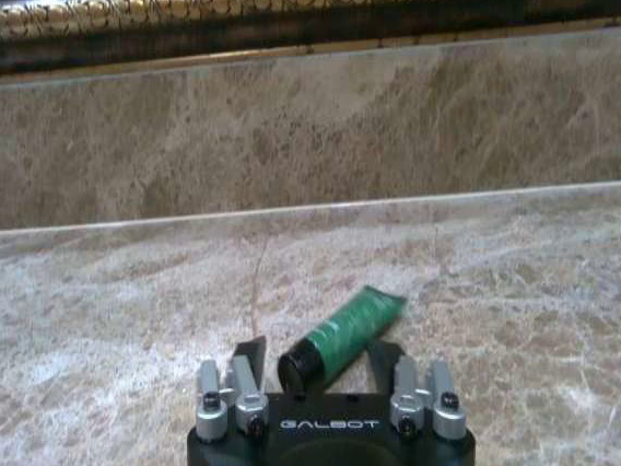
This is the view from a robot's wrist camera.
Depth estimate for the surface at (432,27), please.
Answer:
35.6 centimeters
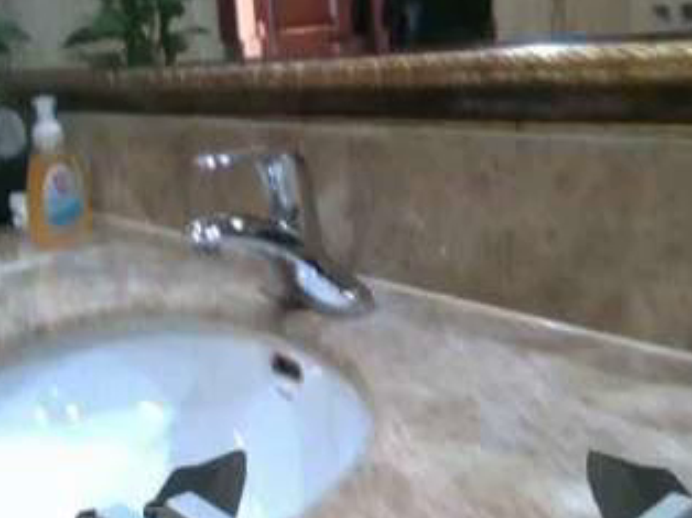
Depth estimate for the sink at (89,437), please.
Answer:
60.5 centimeters
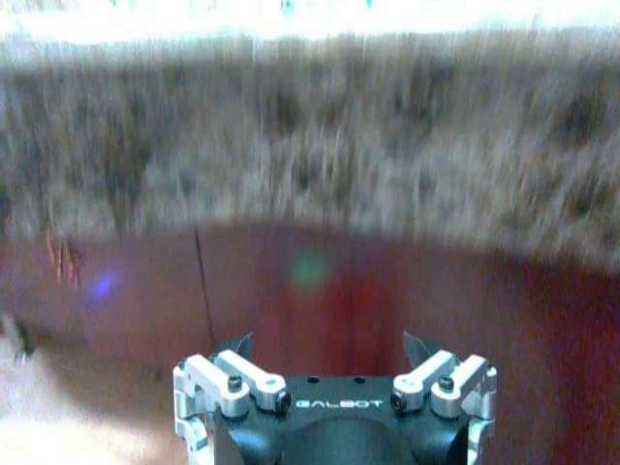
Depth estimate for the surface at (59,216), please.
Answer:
45.4 centimeters
